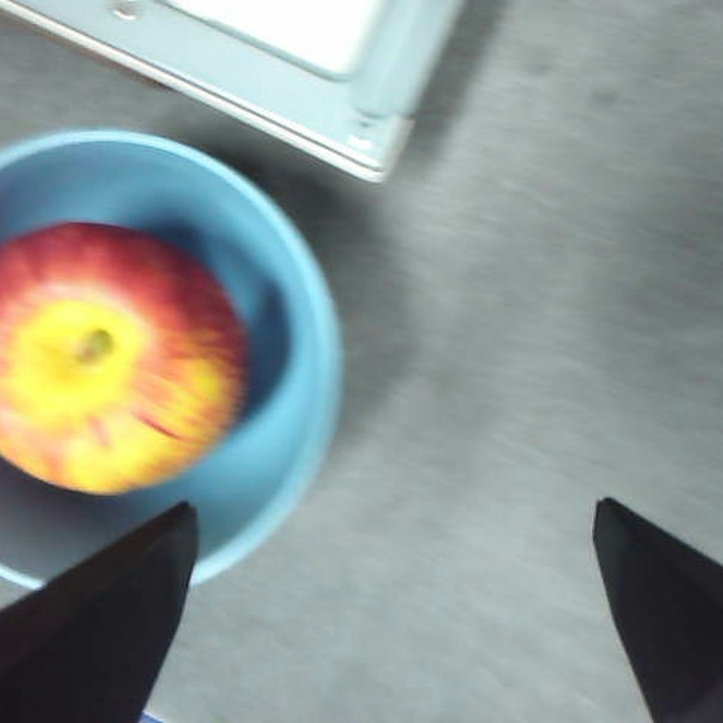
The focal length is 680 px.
**how far left right up down to get on the apple
Answer in cm. A rough figure will do. Answer in a sentence.**
The planar move that aligns the end effector with the apple is 7 centimetres to the left and 1 centimetre up.

**Left or right of the gripper: the blue bowl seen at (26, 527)? Answer in a sentence.**
To grasp the blue bowl, the jaws have to slide left.

**How much further along its pointing direction must the tool tip go to reach the level of the blue bowl (cm)? A rough figure will do. Answer in a sentence.**
The fingertips would draw even with the blue bowl after a forward move of 6 centimetres.

**In this picture, how far from the camera is the apple (cm)? A rough figure will do. Answer in a sentence.**
From the lens, the apple is about 17 centimetres away.

**Looking through the gripper camera, what's the vertical distance between the gripper's aim line and the blue bowl (cm)? A rough figure will do. Answer in a sentence.**
Looking through the wrist camera, the vertical separation between the gripper's forward line and the blue bowl is 4 centimetres down.

